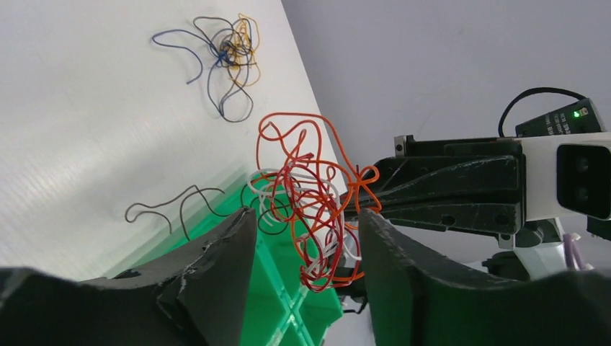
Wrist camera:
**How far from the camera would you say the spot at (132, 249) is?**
around 13.5 inches

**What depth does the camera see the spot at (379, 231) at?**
around 4.3 inches

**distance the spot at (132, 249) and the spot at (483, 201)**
around 13.6 inches

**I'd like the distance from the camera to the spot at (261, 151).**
around 22.1 inches

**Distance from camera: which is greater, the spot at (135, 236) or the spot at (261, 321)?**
the spot at (261, 321)

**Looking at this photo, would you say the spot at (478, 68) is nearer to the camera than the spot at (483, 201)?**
no

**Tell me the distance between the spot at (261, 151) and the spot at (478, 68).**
around 18.7 inches

